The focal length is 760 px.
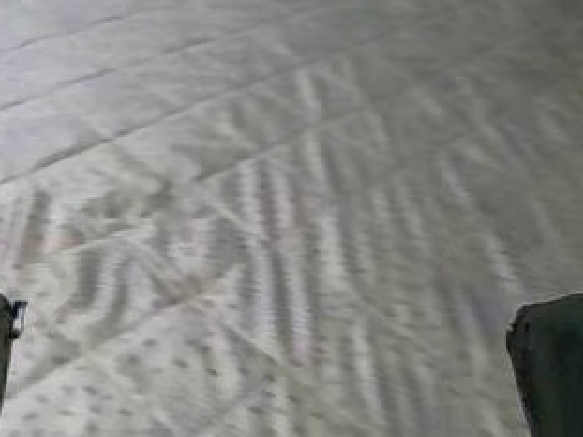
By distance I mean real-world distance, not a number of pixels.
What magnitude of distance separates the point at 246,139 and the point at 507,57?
1.462ft

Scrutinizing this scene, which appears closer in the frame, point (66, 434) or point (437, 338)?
point (66, 434)

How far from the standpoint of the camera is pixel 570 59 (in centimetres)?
107.2

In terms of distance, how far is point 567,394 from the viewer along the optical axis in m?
0.093

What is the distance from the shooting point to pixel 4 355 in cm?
9.3

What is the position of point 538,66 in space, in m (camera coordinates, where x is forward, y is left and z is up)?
(1.031, -0.308, 0.189)

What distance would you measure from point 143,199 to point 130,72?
21.6cm

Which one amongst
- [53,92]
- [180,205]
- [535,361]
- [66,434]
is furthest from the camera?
[53,92]

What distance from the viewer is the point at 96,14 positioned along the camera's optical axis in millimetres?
894

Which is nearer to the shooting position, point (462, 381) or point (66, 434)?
point (66, 434)

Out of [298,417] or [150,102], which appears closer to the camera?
[298,417]

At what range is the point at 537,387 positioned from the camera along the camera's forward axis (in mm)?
102

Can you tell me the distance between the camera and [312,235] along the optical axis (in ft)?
2.146

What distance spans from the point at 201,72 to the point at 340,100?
15.2cm

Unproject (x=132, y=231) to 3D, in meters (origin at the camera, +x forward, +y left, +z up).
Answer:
(0.609, 0.129, -0.011)

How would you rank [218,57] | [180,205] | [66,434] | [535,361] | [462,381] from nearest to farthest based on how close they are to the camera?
[535,361] → [66,434] → [462,381] → [180,205] → [218,57]

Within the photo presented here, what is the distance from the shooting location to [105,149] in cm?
69.1

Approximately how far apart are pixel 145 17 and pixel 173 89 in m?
0.163

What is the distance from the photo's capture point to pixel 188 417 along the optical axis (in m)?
0.479

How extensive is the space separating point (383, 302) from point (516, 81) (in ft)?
1.584

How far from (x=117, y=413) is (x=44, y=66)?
44.4 centimetres

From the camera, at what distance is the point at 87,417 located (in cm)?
46.1

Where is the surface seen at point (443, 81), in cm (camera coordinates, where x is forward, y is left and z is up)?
(94.0, -17.4, 15.7)
